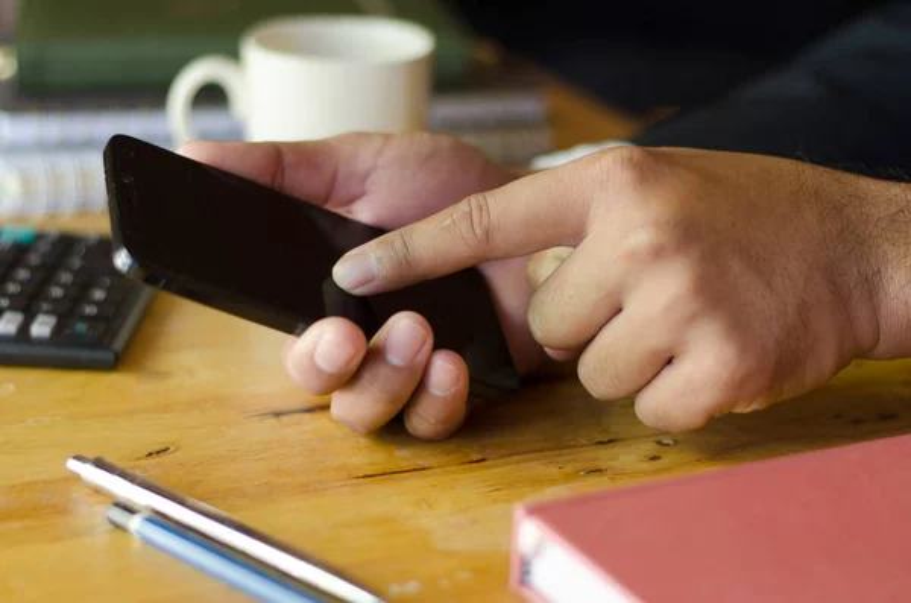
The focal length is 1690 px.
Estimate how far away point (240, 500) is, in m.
0.488
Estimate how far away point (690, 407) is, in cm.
51.8
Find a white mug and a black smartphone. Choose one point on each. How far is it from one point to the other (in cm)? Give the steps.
White mug: at (315, 79), depth ≈ 69.8 cm
Black smartphone: at (277, 257), depth ≈ 51.8 cm
Gap in the image plane ≈ 7.8 cm
Depth gap = 69.8 − 51.8 = 18.0 cm
Straight-line distance = √(gap in the image plane² + depth gap²) = √(7.8² + 18.0²) = 19.6 cm
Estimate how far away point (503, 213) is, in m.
0.517
